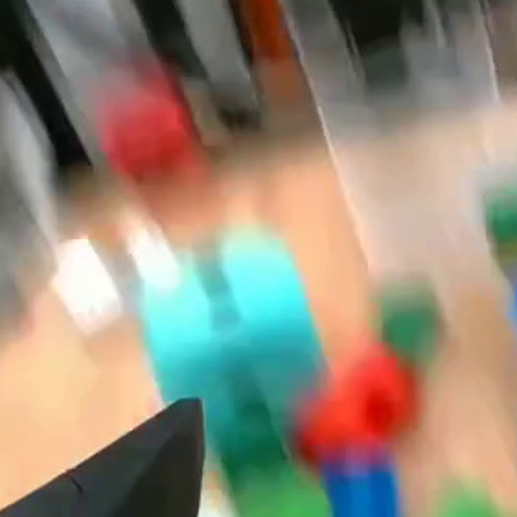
The red block @ 359,411 has a width of 3.7 centimetres.
The camera depth at the red block @ 359,411 is 26.6 centimetres.
